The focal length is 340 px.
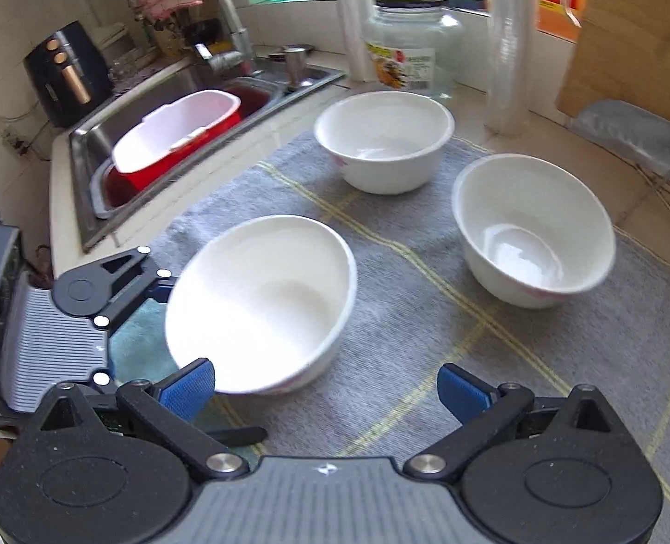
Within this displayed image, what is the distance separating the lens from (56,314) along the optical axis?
0.488 ft

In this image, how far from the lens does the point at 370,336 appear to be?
20.6 cm

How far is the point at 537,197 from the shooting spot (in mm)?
209

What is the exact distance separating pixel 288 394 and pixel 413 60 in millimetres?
330

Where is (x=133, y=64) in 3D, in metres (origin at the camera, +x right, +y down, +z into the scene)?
(-0.584, -0.618, 0.746)

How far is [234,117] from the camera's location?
0.418m

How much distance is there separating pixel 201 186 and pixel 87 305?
0.207 metres

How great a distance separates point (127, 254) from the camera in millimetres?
208

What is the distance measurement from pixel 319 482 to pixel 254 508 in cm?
1.1

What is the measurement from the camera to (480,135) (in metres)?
0.311

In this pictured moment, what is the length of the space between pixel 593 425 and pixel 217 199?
318 millimetres

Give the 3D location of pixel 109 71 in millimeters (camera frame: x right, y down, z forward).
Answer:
(-622, -570, 688)

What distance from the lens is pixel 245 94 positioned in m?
0.497

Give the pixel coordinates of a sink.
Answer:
(153,151)

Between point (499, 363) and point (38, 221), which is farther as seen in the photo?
point (38, 221)

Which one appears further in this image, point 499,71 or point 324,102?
point 324,102

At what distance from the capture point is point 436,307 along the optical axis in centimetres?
21.1

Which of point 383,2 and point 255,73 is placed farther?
point 255,73
